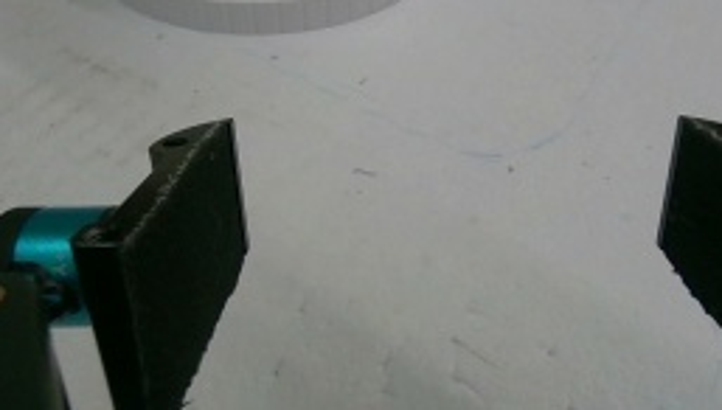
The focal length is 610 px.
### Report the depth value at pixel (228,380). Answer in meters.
It's 0.159 meters away.

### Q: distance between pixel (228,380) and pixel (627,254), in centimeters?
Straight line: 12.1 centimeters.

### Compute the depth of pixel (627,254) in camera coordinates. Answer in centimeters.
It's roughly 18.1 centimeters from the lens.

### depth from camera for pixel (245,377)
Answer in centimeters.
It's 16.0 centimeters away.

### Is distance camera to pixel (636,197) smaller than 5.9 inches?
No.

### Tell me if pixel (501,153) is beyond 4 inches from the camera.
Yes.

